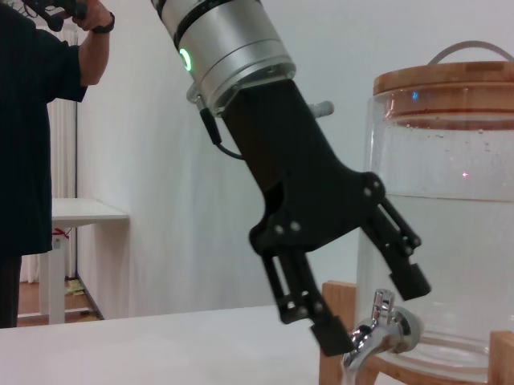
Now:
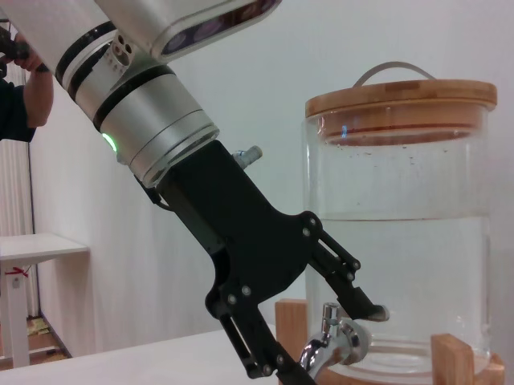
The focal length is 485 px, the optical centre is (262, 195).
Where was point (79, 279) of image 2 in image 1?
[116, 245]
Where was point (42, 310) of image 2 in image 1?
[79, 272]
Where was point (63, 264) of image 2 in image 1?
[103, 230]
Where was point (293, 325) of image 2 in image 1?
[338, 308]
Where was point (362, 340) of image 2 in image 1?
[414, 329]
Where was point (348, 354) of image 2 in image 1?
[398, 342]
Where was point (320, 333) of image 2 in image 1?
[370, 319]
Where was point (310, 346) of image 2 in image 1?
[358, 331]
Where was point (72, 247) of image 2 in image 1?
[113, 214]
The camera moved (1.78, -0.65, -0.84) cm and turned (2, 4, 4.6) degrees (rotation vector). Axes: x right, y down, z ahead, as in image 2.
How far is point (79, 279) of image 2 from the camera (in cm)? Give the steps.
Same point in image 1: (116, 245)
Lens distortion: small
With the camera's turn undone = (116, 245) rotated by (-2, -4, -4.6) degrees = (83, 277)
Shift in x = 83 - 79 = 4 px, too small to triangulate
Depth ~ 184.0 cm
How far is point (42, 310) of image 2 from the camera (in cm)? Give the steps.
Same point in image 1: (79, 272)
Lens distortion: small
With the camera's turn undone = (79, 272) rotated by (-2, -4, -4.6) degrees = (46, 308)
Shift in x = 46 - 42 = 4 px, too small to triangulate
Depth ~ 249.7 cm
